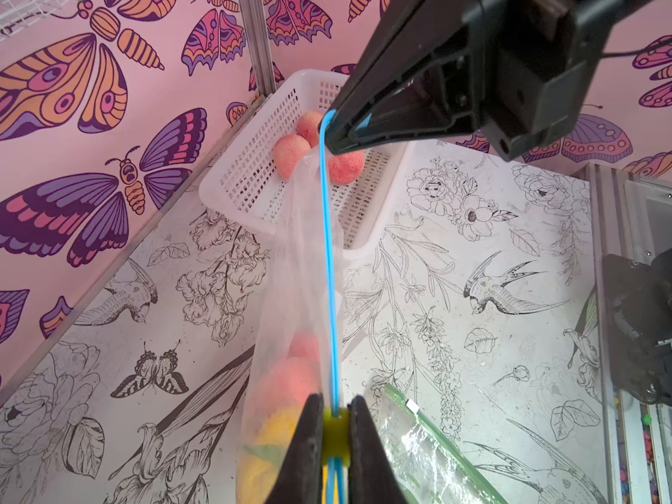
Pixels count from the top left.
(1) Please tell me the depth of the point at [479, 115] as seen from the camera. Report lengths in centimeters.
Solution: about 14.3 centimeters
(2) If I'm looking through this camera, how far away is the point at [521, 119] in centimeters?
Solution: about 12.4 centimeters
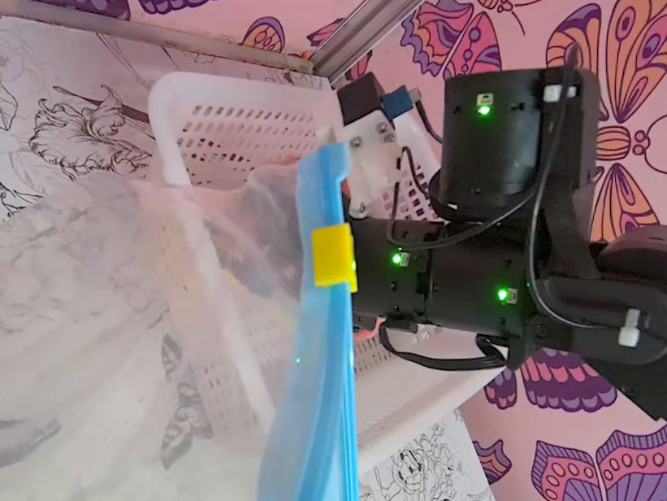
(3) Please tell me the depth of the point at [665, 450] as seen from the camera. Report lengths in centimeters.
Solution: about 58.0 centimeters
(4) If I'm looking through this camera, how far away is the point at [655, 485] in centimeters?
Solution: about 58.6 centimeters
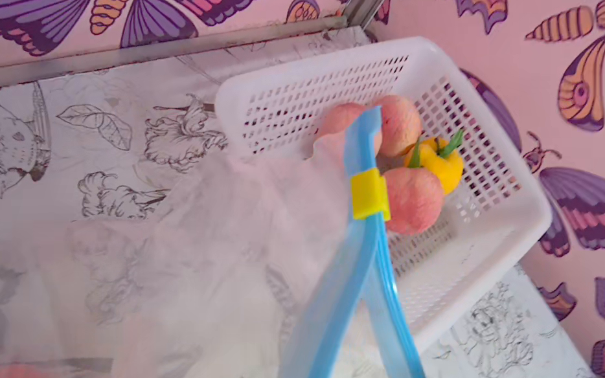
(5) Please tell me the depth of the point at [508, 43] as seen from the camera. Report lengths in centimeters.
Solution: about 60.3 centimeters
(6) If I'm looking through this camera, how far away is the point at [160, 342] in centimeters?
Solution: about 35.0 centimeters
